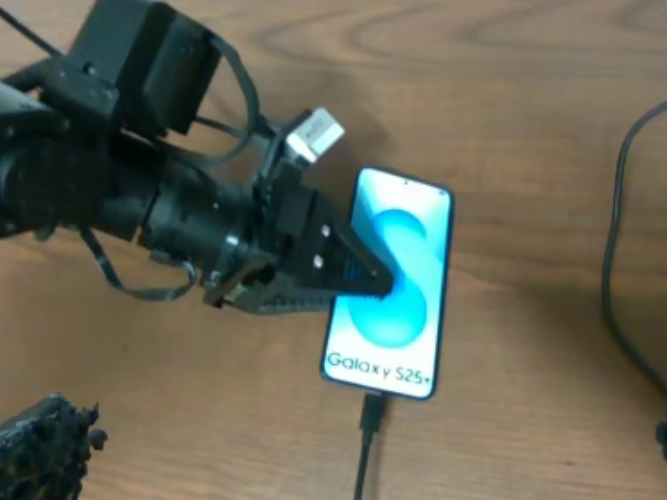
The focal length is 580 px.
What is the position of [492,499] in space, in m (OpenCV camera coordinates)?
(0.094, 0.148, 0.346)

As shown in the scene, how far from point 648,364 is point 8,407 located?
1.478ft

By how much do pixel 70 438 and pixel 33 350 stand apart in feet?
1.377

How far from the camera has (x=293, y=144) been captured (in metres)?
0.354

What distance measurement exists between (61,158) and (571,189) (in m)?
0.343

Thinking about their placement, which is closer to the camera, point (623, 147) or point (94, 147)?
point (94, 147)

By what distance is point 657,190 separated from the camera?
1.350 ft

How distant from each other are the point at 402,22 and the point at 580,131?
0.202 m

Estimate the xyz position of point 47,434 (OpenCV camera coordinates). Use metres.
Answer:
(-0.041, 0.027, 0.086)

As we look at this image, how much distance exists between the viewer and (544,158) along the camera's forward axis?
44.3 cm

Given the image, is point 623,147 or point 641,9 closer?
point 623,147

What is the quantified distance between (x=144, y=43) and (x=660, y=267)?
1.141 ft

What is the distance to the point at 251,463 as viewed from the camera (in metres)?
0.386

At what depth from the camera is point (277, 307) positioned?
1.131 feet

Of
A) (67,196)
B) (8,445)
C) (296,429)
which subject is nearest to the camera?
(8,445)

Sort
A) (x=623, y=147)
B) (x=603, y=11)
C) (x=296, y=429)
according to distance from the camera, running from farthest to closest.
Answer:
(x=603, y=11) > (x=623, y=147) > (x=296, y=429)

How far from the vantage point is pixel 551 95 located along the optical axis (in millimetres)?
469

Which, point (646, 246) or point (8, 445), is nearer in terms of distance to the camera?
point (8, 445)

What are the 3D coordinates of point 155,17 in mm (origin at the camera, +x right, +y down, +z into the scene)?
(-82, -107, 266)

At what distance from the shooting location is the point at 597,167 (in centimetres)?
43.0

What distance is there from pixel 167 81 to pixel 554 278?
0.281 metres

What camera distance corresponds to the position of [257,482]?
0.380m

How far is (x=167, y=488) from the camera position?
39.1cm
